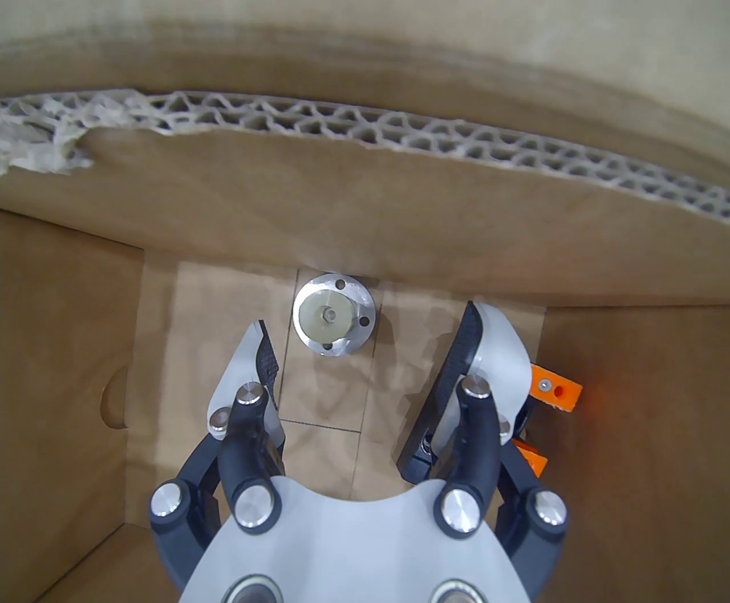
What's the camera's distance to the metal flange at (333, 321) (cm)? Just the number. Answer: 17.2
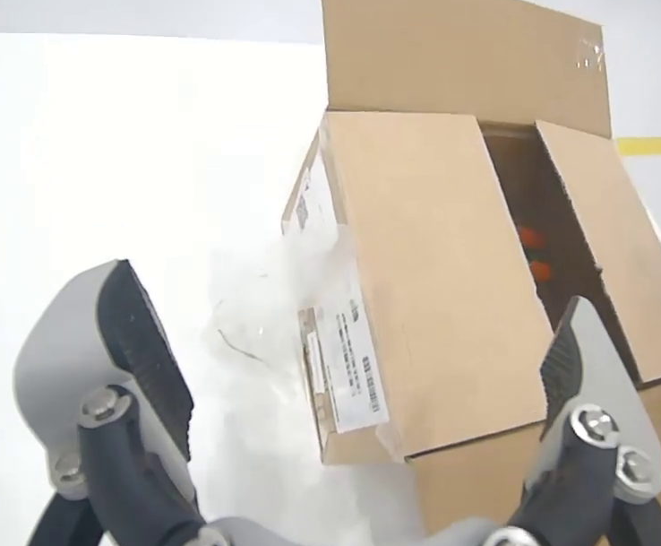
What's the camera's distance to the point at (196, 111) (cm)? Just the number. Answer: 45.5
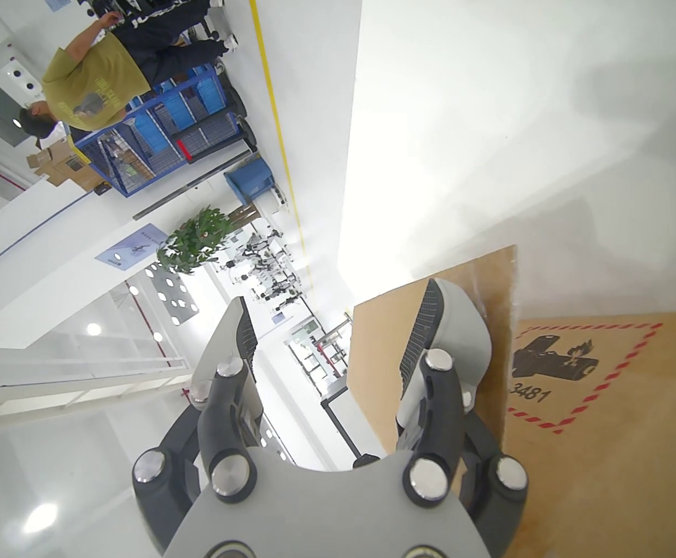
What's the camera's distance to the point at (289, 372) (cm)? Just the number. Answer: 593.9
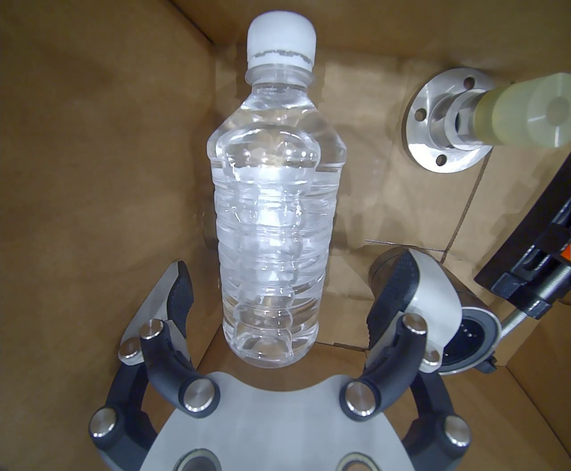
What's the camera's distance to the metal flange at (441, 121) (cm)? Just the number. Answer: 11.1
